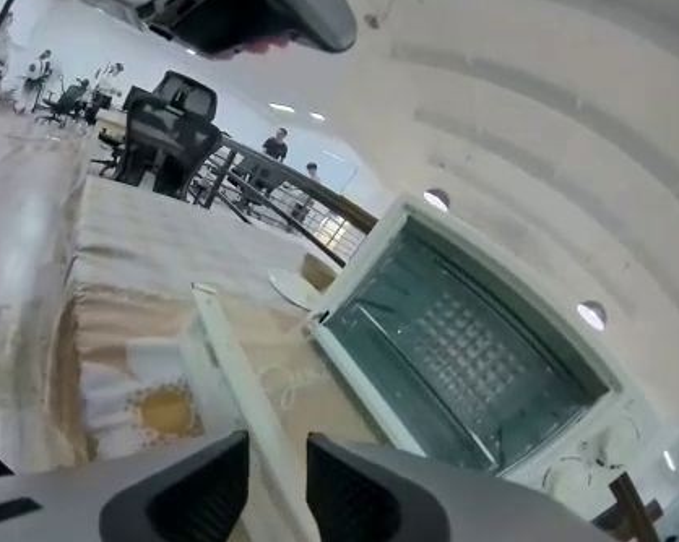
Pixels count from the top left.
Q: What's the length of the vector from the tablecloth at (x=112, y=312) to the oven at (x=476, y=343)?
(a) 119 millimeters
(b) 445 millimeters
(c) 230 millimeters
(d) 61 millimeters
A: (b)
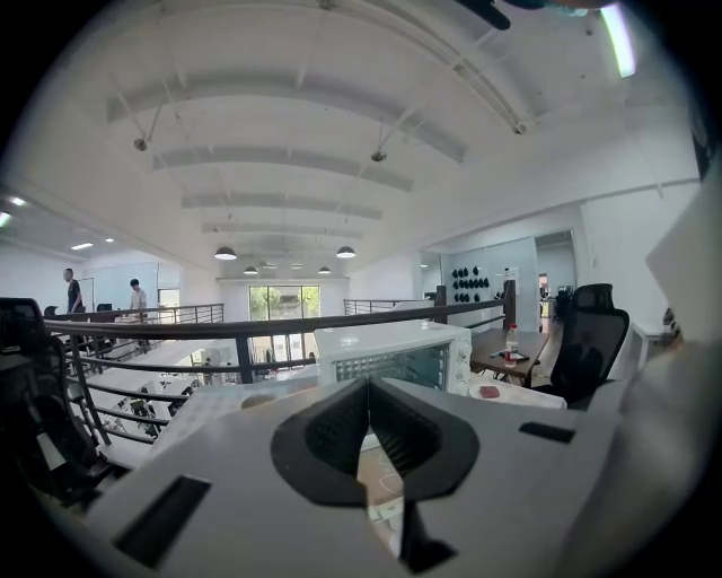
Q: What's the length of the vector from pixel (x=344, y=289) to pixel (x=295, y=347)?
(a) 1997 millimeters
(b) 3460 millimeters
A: (b)
